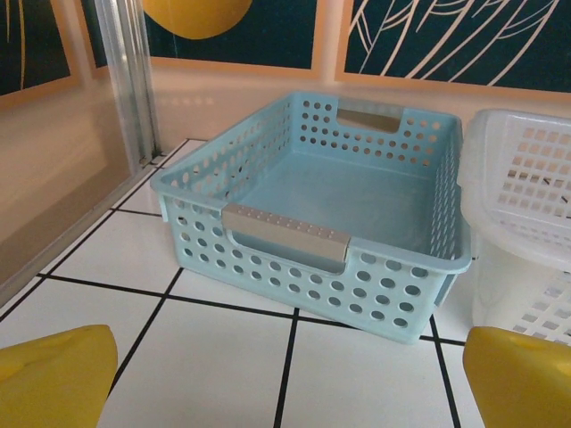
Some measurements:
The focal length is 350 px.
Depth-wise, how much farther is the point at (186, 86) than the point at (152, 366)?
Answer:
Roughly 26.6 centimetres.
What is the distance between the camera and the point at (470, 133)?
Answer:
Roughly 29.5 centimetres.
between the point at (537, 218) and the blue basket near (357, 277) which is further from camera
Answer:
The point at (537, 218).
